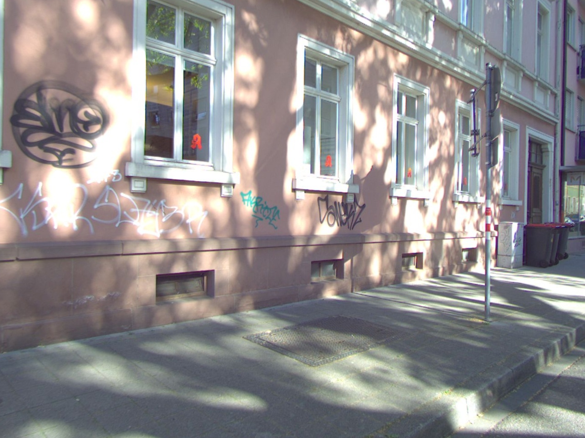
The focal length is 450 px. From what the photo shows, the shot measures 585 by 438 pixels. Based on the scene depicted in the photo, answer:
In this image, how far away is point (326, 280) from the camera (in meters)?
6.74

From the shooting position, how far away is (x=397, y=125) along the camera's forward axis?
9.45 m

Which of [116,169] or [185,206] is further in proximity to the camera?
[185,206]

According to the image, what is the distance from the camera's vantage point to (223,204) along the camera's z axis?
17.8 feet

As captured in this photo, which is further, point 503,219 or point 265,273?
point 503,219

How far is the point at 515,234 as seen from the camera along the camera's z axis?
37.2 ft

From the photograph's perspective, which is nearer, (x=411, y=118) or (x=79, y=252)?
(x=79, y=252)

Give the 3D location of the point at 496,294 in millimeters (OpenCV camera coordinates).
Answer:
(3234, 1166, 7569)

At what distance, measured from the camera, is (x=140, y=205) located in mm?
4602

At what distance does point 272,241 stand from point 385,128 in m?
3.27

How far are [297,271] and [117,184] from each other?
2.80 m

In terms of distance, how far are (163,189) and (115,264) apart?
95 centimetres

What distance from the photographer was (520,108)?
12631 millimetres

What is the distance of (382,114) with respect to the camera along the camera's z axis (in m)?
7.86

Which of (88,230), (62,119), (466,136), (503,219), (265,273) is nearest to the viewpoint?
(62,119)

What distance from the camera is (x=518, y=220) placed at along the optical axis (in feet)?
37.4

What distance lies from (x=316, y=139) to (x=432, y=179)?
3362 mm

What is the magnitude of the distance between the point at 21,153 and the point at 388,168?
5915mm

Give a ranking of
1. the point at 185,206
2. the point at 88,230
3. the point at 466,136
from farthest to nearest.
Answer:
1. the point at 466,136
2. the point at 185,206
3. the point at 88,230

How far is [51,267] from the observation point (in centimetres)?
388

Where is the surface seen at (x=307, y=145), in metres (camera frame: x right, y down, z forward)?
(0.23, -1.16, 7.42)

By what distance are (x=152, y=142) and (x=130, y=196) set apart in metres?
4.67

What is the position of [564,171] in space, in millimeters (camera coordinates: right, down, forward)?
(8763, -1476, 15507)
